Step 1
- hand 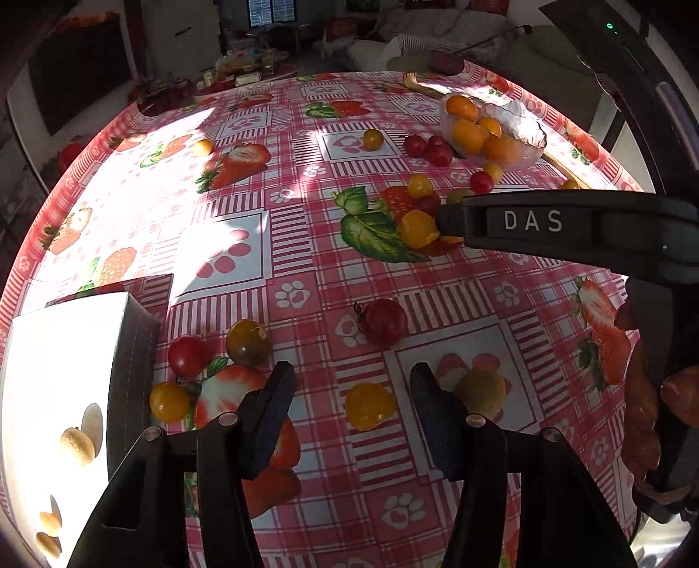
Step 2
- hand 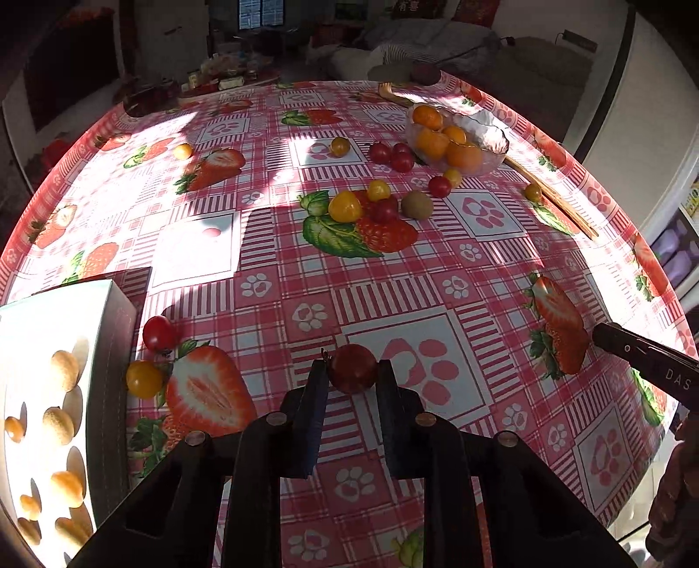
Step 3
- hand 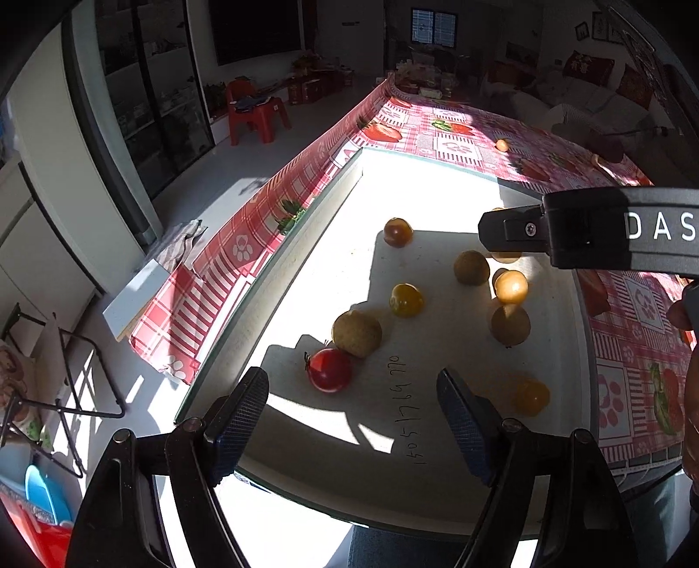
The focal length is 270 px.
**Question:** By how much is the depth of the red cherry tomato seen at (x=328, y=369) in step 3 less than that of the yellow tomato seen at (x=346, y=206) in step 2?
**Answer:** 5.8 centimetres

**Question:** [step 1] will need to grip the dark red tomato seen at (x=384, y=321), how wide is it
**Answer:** 2.3 centimetres

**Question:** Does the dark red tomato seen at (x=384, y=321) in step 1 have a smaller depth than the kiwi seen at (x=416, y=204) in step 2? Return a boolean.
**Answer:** true

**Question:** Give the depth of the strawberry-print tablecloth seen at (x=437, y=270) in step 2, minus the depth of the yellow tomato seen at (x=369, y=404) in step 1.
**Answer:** 7.5 centimetres

